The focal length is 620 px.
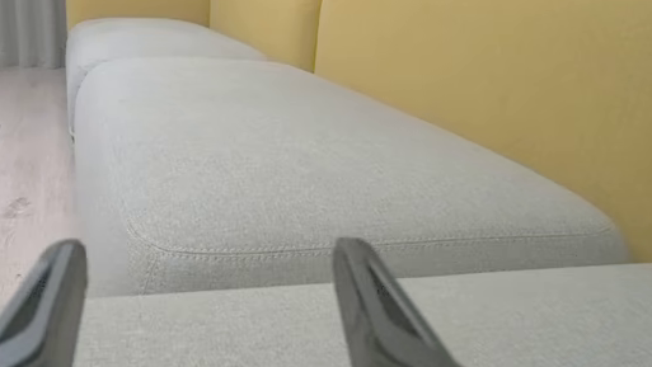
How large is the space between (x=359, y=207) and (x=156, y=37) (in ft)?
4.970

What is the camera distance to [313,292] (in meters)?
0.421

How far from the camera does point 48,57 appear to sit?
11.087 ft

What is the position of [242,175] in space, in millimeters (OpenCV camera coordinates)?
(-89, -8, 655)

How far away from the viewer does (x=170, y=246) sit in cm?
53.9

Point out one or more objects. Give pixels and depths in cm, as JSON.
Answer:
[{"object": "yellow padded backrest", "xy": [639, 60], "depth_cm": 78.3}]

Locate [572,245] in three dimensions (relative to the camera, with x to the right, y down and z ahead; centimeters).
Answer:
(24.7, 6.5, 68.2)

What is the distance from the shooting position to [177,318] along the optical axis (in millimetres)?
349

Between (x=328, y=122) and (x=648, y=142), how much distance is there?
378 millimetres

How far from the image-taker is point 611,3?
2.703ft

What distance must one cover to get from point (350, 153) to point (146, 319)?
1.461 ft

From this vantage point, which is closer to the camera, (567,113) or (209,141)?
(209,141)

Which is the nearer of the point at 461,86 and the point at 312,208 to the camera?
the point at 312,208

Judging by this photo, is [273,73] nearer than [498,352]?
No

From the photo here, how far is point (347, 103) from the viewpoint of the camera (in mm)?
1074

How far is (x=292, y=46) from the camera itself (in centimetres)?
175.9

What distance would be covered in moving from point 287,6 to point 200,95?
0.896m

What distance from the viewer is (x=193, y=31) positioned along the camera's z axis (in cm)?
220.0
